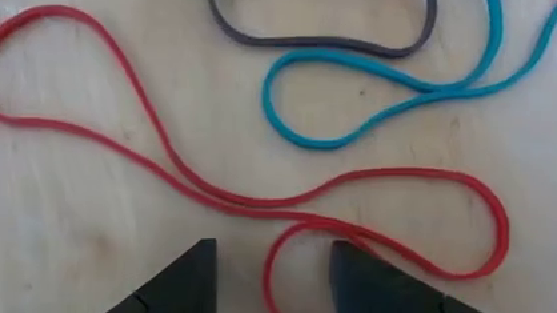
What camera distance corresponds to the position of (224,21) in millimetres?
110

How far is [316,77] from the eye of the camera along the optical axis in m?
0.113

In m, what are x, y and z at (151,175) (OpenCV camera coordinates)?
(-0.030, 0.004, 0.100)

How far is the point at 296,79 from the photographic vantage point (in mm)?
112

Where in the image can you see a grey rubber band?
(324,20)

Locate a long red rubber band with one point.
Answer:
(261, 203)

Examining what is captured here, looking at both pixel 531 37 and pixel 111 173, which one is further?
pixel 531 37

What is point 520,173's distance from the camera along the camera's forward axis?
11.5 cm

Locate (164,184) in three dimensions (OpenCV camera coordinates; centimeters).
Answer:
(-2.7, 0.7, 10.0)

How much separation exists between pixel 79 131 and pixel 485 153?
0.333 ft

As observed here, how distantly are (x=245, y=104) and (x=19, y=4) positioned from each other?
2.42 inches

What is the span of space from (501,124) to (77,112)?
108 mm

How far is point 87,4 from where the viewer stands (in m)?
0.106

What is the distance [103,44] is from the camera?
0.344ft

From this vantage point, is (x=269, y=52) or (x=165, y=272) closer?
(x=165, y=272)

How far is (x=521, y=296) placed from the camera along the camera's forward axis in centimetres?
10.8

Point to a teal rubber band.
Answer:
[443, 89]

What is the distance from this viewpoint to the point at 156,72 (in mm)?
106

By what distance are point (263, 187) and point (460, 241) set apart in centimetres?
5.0

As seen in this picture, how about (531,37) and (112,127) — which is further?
(531,37)
